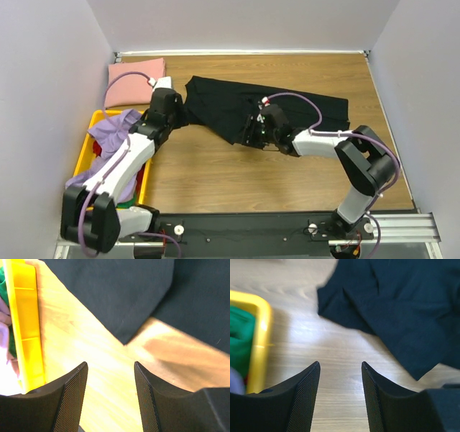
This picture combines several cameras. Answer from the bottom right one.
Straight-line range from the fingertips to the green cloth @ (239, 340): 128 millimeters.
